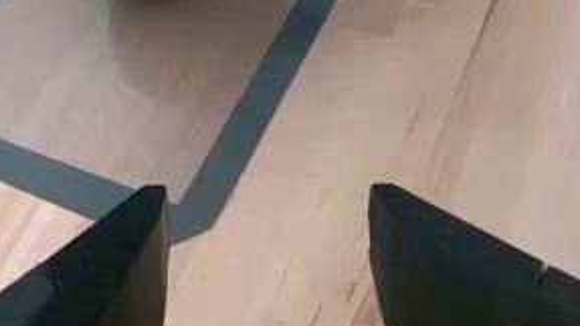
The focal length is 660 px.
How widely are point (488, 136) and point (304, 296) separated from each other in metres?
0.12

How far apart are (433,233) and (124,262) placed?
39 millimetres

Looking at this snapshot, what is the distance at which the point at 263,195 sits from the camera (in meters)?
0.35

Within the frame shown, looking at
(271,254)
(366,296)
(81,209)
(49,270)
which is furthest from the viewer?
(81,209)

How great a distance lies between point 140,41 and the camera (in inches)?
16.95

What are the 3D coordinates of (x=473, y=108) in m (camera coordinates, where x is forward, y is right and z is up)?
(0.348, 0.093, 0.029)

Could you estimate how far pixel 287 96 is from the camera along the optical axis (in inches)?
14.92

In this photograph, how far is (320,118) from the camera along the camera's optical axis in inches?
14.37

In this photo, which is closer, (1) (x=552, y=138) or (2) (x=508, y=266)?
(2) (x=508, y=266)

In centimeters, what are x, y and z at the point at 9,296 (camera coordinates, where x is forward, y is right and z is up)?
(6.8, -3.0, -1.4)

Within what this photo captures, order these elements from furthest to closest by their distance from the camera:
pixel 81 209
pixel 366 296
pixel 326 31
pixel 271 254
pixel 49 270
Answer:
1. pixel 326 31
2. pixel 81 209
3. pixel 271 254
4. pixel 366 296
5. pixel 49 270

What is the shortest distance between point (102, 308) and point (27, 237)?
0.33 metres

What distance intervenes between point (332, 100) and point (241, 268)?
0.353 feet

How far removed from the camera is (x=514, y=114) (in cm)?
34.2

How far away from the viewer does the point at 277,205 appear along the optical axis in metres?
0.34

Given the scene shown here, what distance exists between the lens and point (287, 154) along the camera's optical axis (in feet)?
1.17

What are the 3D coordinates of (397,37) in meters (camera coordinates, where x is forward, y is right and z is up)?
(0.385, 0.061, 0.073)

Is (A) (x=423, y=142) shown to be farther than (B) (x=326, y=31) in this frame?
No

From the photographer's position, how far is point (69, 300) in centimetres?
6.7

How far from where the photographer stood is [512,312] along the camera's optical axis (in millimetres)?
69

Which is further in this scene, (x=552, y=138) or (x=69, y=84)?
(x=69, y=84)

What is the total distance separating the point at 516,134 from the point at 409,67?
0.07 m

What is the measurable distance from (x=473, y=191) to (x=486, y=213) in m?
0.01
